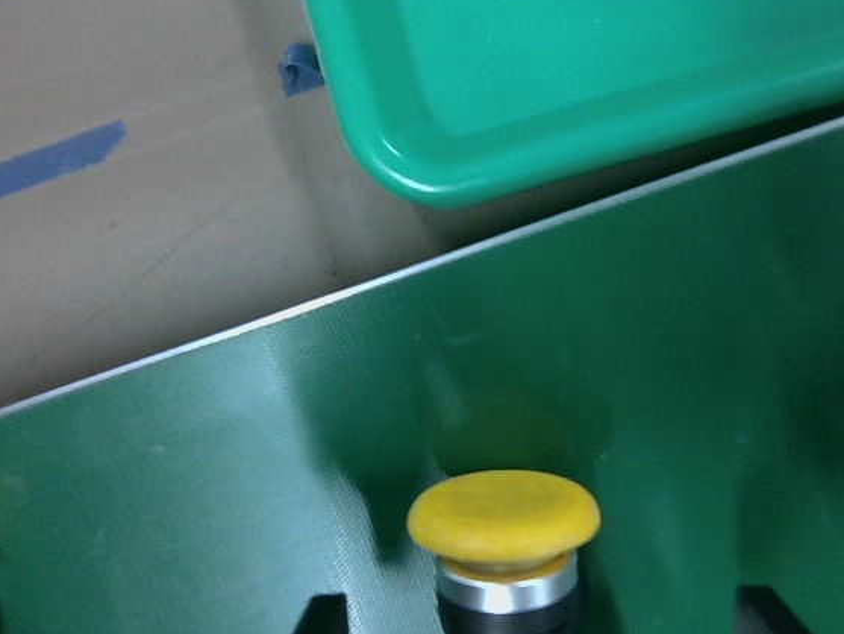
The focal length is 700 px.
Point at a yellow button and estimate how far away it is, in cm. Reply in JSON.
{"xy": [503, 521], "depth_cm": 13.8}
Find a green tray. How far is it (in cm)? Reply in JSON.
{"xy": [484, 96], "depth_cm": 21.1}
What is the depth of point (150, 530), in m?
0.160
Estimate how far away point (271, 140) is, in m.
0.216
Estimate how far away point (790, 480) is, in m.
0.159
